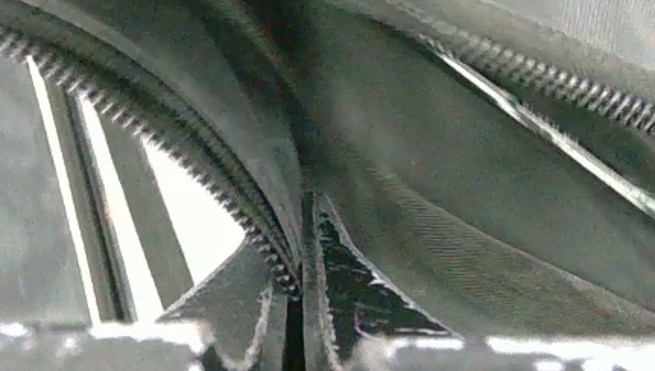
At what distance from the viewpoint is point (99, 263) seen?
32.5cm

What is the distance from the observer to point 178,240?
32.0 centimetres

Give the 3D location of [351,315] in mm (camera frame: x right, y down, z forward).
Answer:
(3, 16, 83)

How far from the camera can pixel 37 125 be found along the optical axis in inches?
13.23

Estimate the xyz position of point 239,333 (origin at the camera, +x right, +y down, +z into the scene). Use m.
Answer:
(-0.010, 0.017, 0.076)

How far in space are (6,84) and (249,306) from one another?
309 millimetres

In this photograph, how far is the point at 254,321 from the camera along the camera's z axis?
0.08 m

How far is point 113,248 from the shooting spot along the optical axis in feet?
1.07

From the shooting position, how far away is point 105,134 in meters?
0.33

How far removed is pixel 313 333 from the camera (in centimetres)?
7.8

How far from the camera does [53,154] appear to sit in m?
0.33

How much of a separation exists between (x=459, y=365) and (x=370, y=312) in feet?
0.17

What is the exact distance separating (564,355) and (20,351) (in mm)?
27

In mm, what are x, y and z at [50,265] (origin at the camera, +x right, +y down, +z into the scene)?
(-138, 40, 328)

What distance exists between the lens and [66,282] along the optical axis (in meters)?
0.33
